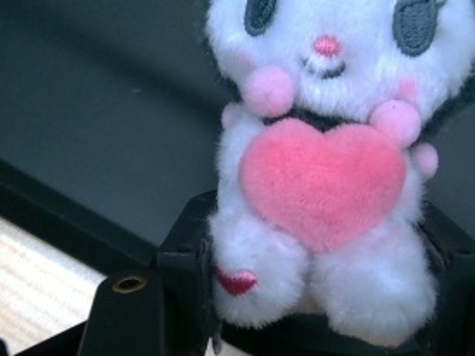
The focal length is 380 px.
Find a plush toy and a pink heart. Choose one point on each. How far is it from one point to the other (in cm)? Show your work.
Plush toy: at (351, 71), depth ≈ 6.0 cm
Pink heart: at (320, 178), depth ≈ 5.6 cm
Difference in the image plane ≈ 1.8 cm
Depth difference = 6.0 - 5.6 = 0.4 cm
Total distance = √(difference in the image plane² + depth difference²) = √(1.8² + 0.4²) = 1.8 cm
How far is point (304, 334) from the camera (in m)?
0.14
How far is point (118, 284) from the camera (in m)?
0.07
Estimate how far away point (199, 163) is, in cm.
14.3
